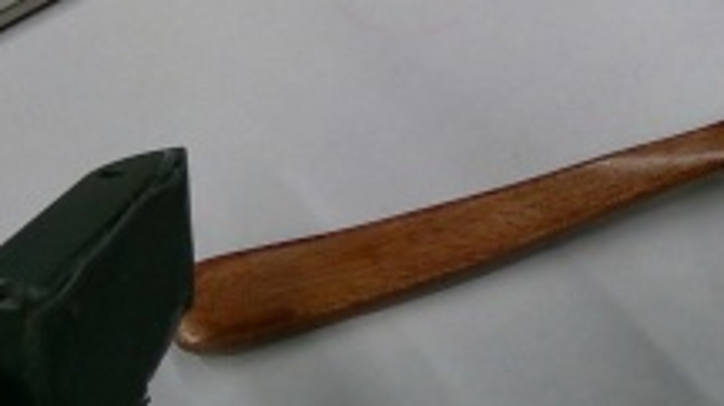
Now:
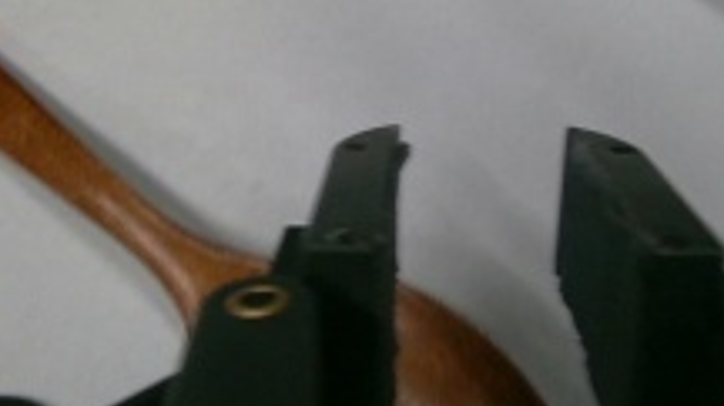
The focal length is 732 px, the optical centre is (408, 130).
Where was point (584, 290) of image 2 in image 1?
on the gripper
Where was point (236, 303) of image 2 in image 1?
on the gripper
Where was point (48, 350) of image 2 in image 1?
out of view
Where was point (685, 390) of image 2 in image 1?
on the gripper
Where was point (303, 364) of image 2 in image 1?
on the gripper
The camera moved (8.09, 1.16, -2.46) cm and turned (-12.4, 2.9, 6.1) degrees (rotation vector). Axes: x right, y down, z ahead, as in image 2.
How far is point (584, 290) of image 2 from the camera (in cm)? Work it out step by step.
Match in image 1: it moves with the camera, so can't triangulate
Estimated depth: about 8.9 cm
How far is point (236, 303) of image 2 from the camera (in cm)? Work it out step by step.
Match in image 1: it moves with the camera, so can't triangulate
Estimated depth: about 6.9 cm
